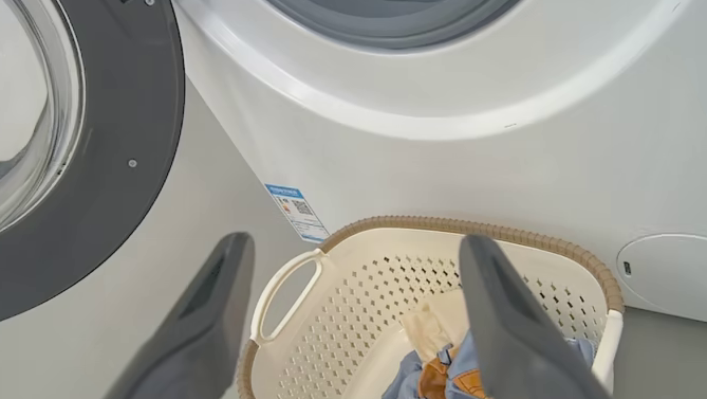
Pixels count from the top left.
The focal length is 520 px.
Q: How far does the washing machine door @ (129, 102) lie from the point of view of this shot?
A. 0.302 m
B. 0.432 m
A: B
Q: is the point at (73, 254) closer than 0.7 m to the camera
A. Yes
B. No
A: A
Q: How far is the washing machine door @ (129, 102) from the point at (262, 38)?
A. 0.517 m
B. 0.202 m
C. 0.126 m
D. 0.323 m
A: C
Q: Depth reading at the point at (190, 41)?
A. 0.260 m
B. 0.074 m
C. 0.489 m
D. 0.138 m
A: C
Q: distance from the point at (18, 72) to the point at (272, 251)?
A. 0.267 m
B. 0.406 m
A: B
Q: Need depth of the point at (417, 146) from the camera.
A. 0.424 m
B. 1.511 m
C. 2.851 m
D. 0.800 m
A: A
